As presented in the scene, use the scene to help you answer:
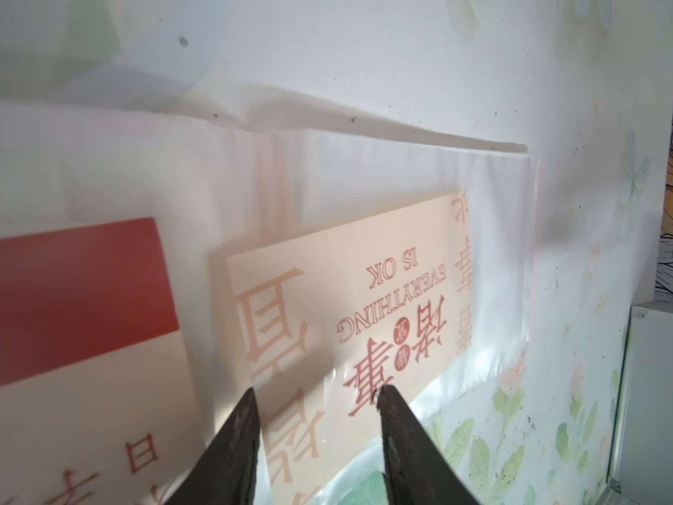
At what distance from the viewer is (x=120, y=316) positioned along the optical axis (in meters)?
0.076

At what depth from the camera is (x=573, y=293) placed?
299 mm

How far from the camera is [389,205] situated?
0.432 feet

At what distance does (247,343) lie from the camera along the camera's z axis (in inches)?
3.66

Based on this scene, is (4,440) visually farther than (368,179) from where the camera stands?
No

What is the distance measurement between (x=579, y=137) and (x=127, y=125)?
1.147 ft

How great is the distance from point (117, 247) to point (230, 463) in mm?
59

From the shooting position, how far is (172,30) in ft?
0.289

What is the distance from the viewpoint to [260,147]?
9.9cm

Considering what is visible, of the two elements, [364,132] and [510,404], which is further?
[510,404]

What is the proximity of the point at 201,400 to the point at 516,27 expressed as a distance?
273 mm

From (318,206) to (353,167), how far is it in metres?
0.023

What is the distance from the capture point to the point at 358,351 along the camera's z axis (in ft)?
0.406

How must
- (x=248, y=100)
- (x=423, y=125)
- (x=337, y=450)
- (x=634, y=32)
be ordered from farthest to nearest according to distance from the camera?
(x=634, y=32)
(x=423, y=125)
(x=337, y=450)
(x=248, y=100)

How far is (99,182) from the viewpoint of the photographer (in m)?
0.077

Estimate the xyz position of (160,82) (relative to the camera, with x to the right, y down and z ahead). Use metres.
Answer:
(-0.057, -0.051, 0.087)

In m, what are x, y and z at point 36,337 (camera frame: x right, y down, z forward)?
(-0.074, 0.020, 0.067)
